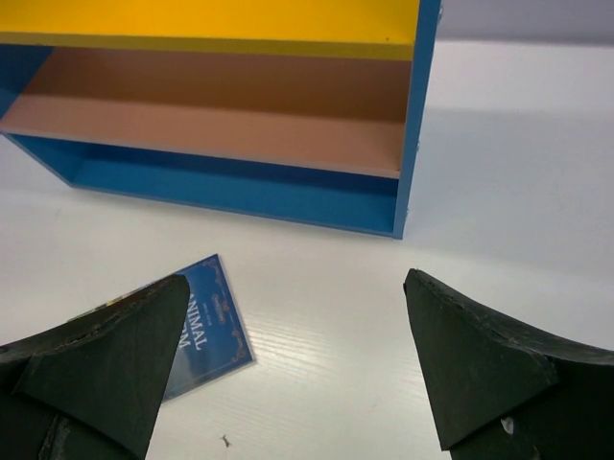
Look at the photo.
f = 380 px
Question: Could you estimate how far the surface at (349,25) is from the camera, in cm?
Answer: 24.0

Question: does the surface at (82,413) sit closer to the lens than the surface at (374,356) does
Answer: yes

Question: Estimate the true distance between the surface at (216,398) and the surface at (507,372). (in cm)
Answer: 39.5

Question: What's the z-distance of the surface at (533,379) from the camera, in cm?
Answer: 6.5

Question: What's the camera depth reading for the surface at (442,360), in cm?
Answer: 11.0

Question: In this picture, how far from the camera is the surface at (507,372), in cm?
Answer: 7.4

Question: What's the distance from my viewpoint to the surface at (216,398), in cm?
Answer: 41.0

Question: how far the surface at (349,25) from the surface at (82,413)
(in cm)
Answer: 24.6

